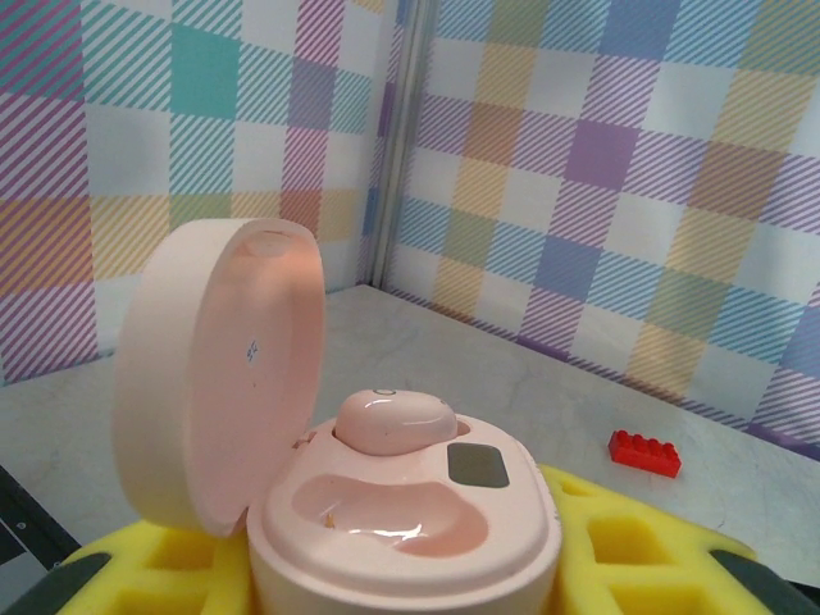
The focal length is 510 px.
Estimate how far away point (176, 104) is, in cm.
53.9
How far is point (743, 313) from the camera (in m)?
0.68
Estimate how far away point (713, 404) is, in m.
0.72
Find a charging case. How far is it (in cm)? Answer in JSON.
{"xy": [449, 525], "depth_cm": 6.1}
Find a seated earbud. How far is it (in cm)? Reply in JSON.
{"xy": [379, 422], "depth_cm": 7.9}
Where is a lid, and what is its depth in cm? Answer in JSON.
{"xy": [221, 346], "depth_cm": 6.5}
